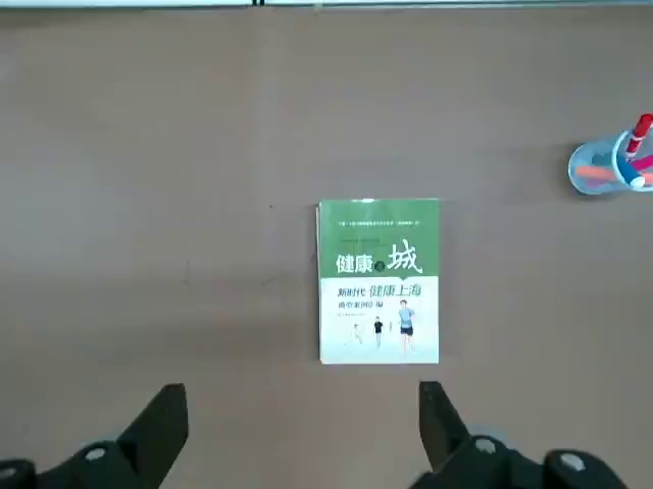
<question>what is distance of pixel (406, 189) to the camera
Round it.</question>
<answer>About 0.61 m.</answer>
<question>What's the depth to the thicker green-and-white book at (378, 280)? Round it.</question>
<answer>Depth: 0.58 m.</answer>
<question>Estimate the camera's range to pixel (487, 122). Round it.</question>
<answer>Somewhere near 0.61 m.</answer>
